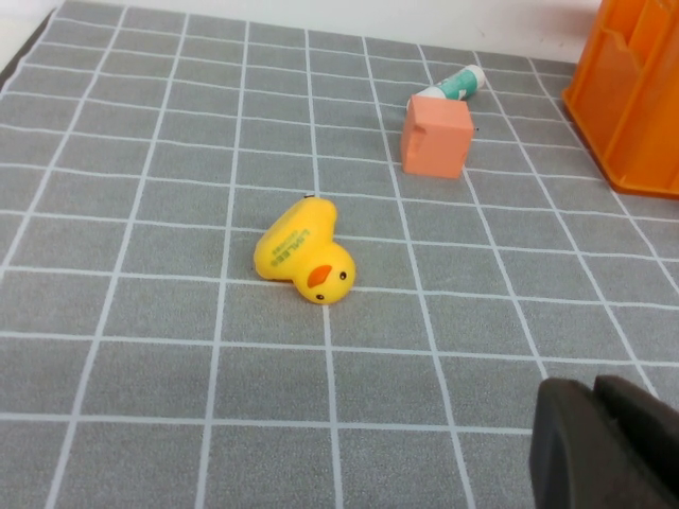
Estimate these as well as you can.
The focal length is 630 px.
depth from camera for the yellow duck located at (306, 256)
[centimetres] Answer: Roughly 29.7 cm.
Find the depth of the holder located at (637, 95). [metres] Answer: 0.404 m.
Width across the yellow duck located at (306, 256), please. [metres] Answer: It measures about 0.046 m.
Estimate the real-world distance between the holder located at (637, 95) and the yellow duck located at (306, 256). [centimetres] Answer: Around 25.1 cm, point to point.
